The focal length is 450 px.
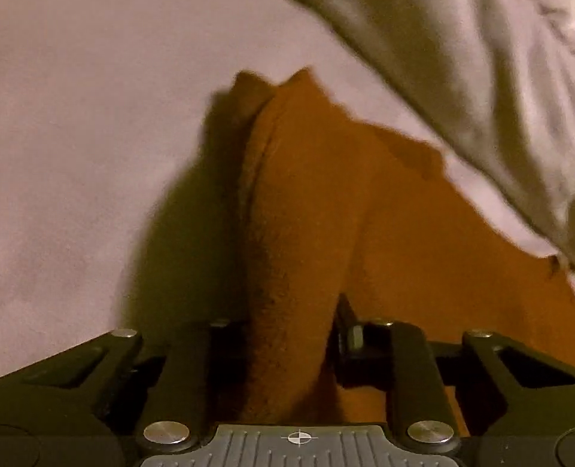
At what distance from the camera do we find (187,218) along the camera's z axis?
190 mm

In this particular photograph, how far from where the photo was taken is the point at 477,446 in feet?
0.186

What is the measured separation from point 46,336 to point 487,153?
352mm

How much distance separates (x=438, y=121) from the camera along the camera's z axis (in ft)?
1.131

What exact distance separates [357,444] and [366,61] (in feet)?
1.065

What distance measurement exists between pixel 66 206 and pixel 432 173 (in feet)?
0.751

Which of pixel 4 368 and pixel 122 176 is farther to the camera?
pixel 122 176

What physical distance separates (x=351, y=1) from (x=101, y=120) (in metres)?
0.220

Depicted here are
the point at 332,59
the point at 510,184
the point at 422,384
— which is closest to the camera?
the point at 422,384

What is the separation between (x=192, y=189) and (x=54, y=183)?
6.3 cm

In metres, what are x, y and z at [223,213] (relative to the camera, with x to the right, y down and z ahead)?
(-0.029, -0.009, 0.201)

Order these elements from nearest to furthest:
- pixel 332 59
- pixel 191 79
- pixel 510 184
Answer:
1. pixel 191 79
2. pixel 332 59
3. pixel 510 184

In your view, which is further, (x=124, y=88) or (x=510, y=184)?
(x=510, y=184)

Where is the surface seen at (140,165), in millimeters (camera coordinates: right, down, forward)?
(-65, -29, 187)

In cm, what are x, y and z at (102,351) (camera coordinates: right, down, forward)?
(-3.9, 2.6, 8.6)

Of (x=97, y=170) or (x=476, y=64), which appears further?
(x=476, y=64)

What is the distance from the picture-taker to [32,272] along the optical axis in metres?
0.142

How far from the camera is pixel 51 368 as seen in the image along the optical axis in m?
0.077

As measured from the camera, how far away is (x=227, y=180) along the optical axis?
8.26 inches

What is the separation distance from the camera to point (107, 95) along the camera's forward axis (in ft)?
0.621

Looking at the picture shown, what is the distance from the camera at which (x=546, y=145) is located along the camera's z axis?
0.337 meters

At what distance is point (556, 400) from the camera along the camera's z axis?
0.062 meters

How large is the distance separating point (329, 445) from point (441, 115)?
0.331 meters
